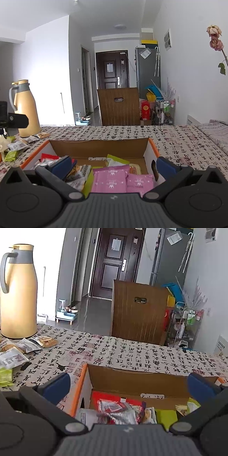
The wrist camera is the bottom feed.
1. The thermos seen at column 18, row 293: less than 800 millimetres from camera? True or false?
True
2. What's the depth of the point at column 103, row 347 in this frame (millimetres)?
In camera coordinates, the point at column 103, row 347 has a depth of 632 millimetres.
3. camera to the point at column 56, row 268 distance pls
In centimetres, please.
The camera sees the point at column 56, row 268 at a depth of 252.0 centimetres.
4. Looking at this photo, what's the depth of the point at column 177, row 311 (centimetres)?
The estimated depth of the point at column 177, row 311 from the camera is 222.2 centimetres.
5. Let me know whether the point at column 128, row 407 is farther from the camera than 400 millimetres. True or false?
False
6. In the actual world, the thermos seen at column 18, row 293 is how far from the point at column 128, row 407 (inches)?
Going straight from the thermos seen at column 18, row 293 to the point at column 128, row 407 covers 18.8 inches.
